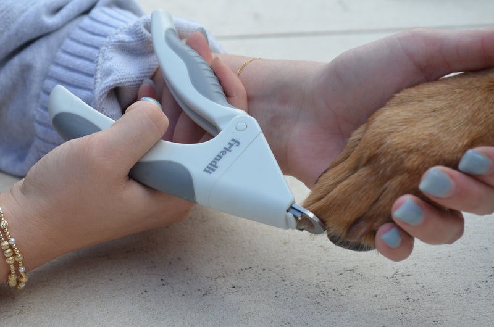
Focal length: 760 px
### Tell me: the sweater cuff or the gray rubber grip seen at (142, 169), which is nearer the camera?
gray rubber grip

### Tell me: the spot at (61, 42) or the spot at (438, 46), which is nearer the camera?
spot at (438, 46)

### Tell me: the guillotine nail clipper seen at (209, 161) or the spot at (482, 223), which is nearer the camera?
guillotine nail clipper seen at (209, 161)

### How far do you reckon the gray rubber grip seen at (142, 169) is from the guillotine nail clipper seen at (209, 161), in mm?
34

